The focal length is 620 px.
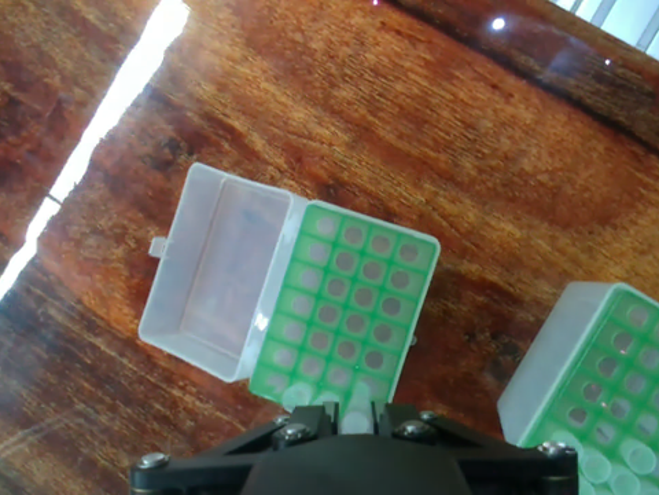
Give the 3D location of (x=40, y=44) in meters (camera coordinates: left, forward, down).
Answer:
(0.247, 0.549, -0.174)

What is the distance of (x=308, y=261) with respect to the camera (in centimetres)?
37.5

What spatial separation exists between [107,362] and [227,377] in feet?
0.623

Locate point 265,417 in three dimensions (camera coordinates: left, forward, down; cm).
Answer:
(5.2, 51.7, 14.0)

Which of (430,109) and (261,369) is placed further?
(430,109)

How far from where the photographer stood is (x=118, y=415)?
0.537 metres

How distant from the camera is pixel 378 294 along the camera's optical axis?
14.53 inches

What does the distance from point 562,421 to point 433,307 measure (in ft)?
0.527

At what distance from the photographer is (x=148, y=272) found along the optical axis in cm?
53.3

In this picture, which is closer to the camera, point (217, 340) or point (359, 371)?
point (359, 371)

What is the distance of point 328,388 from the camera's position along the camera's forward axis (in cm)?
37.0

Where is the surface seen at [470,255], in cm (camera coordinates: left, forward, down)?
(-11.3, 49.1, 0.6)

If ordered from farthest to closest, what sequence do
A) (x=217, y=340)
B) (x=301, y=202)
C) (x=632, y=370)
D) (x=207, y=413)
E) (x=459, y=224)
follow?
(x=207, y=413), (x=459, y=224), (x=217, y=340), (x=301, y=202), (x=632, y=370)

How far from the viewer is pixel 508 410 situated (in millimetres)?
432

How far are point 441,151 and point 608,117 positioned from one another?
13.2 cm

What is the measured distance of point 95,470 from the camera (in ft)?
1.770

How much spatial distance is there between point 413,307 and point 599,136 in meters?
0.229

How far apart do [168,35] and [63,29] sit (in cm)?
9.3

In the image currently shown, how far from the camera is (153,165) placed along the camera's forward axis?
53.3 cm

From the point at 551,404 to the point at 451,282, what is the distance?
0.155 metres

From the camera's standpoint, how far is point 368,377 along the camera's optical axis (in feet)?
1.211

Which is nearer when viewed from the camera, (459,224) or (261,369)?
(261,369)

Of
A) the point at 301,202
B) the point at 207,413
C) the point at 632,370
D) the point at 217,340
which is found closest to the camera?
the point at 632,370
